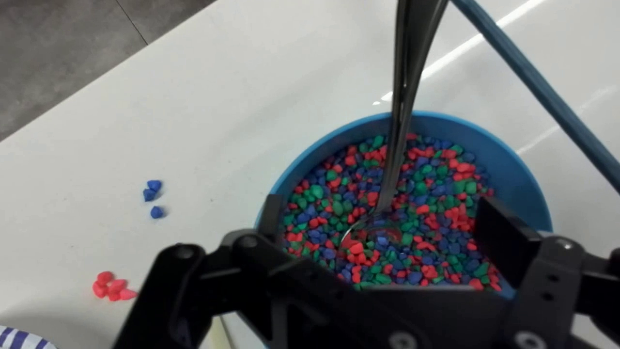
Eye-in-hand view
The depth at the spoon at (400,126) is 19 centimeters.
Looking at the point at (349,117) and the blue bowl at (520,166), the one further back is the point at (349,117).
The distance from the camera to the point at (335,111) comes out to 25 centimeters.
